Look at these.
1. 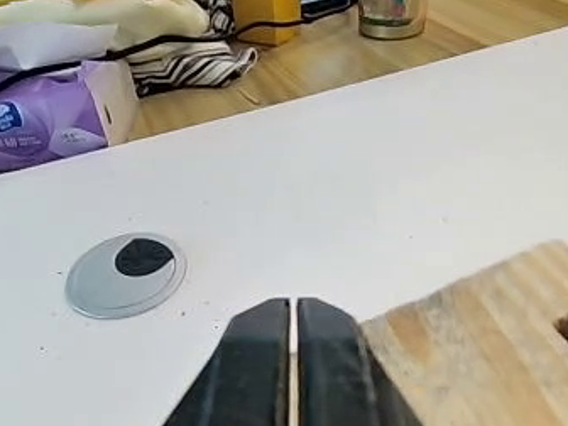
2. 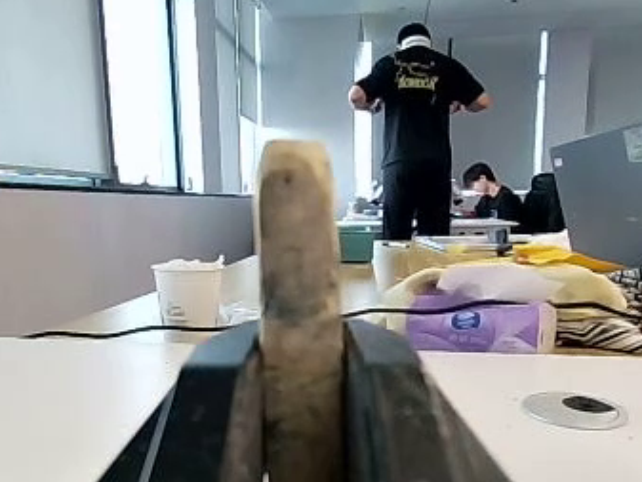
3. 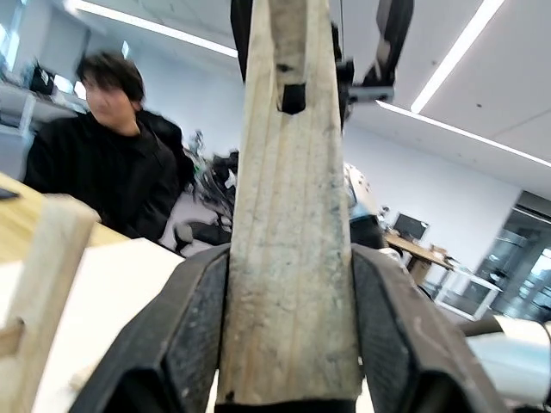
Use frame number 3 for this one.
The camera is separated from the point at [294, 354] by 8 centimetres.
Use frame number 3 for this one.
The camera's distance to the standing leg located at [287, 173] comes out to 10 centimetres.
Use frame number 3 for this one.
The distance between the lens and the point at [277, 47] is 11 centimetres.
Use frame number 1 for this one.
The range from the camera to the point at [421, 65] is 45 centimetres.
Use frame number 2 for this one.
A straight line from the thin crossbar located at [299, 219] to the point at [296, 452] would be 3 centimetres long.
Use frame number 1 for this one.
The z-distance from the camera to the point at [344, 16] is 54 centimetres.
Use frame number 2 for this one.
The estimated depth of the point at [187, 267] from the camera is 64 centimetres.
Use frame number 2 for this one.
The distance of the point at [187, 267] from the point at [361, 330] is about 58 centimetres.
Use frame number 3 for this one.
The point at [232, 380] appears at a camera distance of 8 centimetres.
